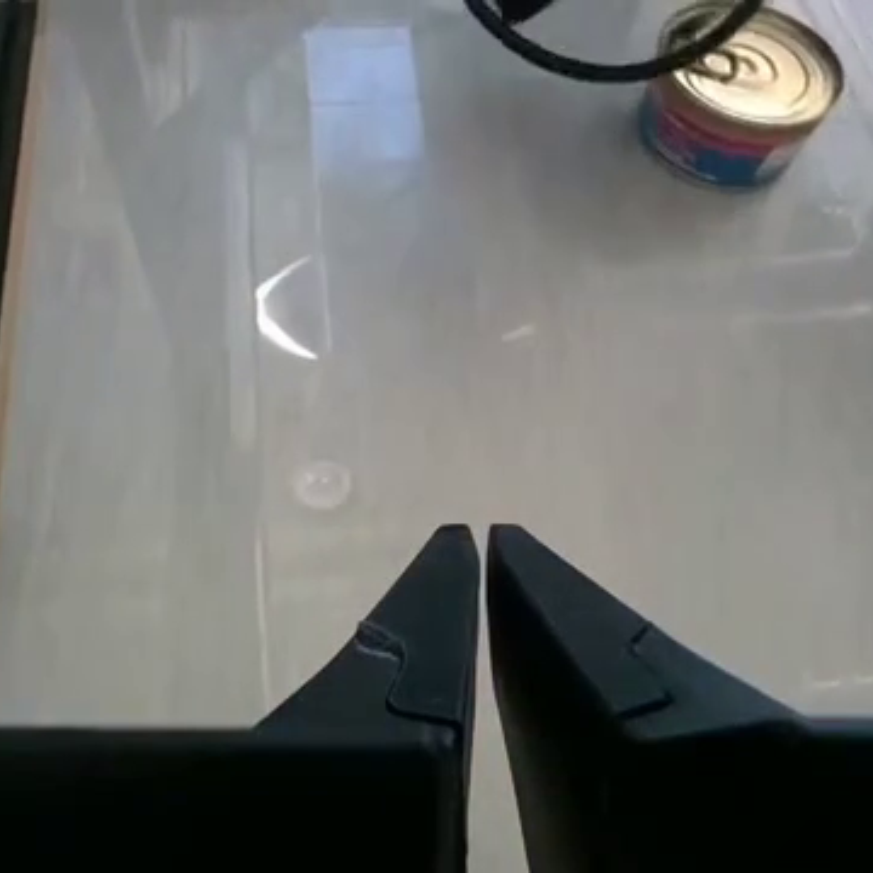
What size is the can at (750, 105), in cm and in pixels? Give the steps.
Physical size ≈ 9.3 cm
Endpoints: (668, 159), (833, 52)
Size in pixels = sqrt((833 - 668)^2 + (159 - 52)^2) = 197 px
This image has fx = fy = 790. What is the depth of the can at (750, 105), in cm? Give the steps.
Distance from the camera = focal length * physical size / size in pixels = 790 * 9.3 / 197 = 37.3 cm
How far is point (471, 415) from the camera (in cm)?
31.2
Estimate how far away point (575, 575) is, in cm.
8.8
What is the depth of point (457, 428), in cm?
31.0
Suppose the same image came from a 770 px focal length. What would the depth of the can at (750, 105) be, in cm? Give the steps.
Distance from the camera = focal length * physical size / size in pixels = 770 * 9.3 / 197 = 36.4 cm
